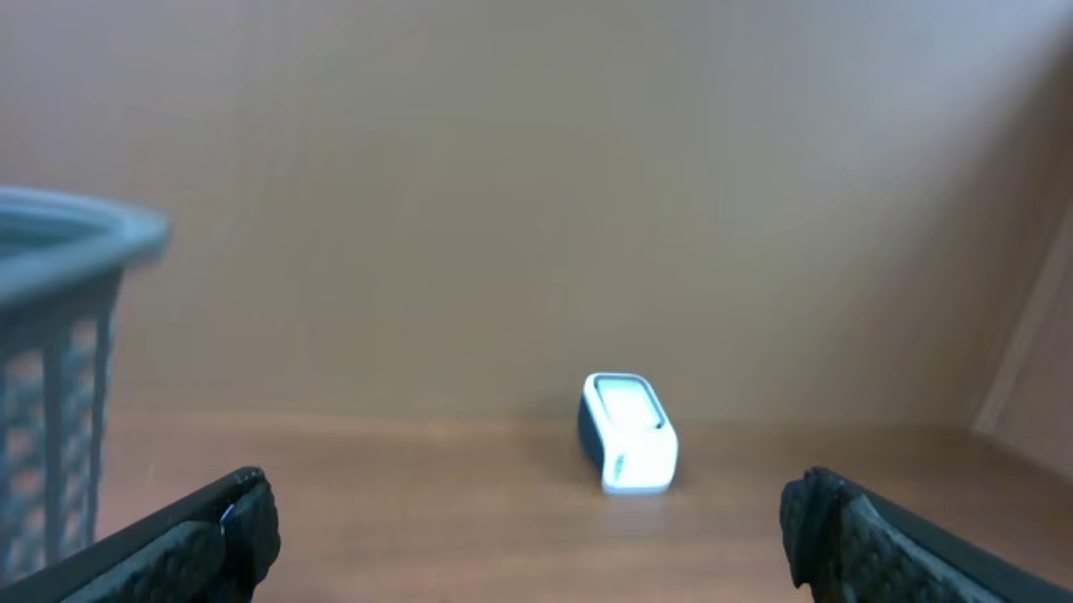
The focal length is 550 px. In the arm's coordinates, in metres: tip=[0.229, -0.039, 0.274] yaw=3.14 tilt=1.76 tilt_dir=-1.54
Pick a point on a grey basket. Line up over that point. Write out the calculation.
Grey basket: pixel (54, 402)
Where the gripper would land: below the image
Offset right in the image ~ -0.193 m
Offset up in the image ~ 0.125 m
Image right, in the arm's axes = (cos(yaw), sin(yaw)) = (cos(3.14), sin(3.14)) = (-1.000, 0.002)
Image up, in the arm's axes = (-sin(yaw), cos(yaw)) = (-0.002, -1.000)
Move = offset right * image right + offset up * image up = -0.193 * (-1.000, 0.002) + 0.125 * (-0.002, -1.000) = (0.193, -0.125) m
Target = tip + move = (0.229, -0.039) + (0.193, -0.125) = (0.422, -0.164) m
Distance to move = sqrt(0.193**2 + (-0.125)**2) = 0.230 m
Lined up to begin with (within 0.02 m)? 0.230 >= 0.02, so no
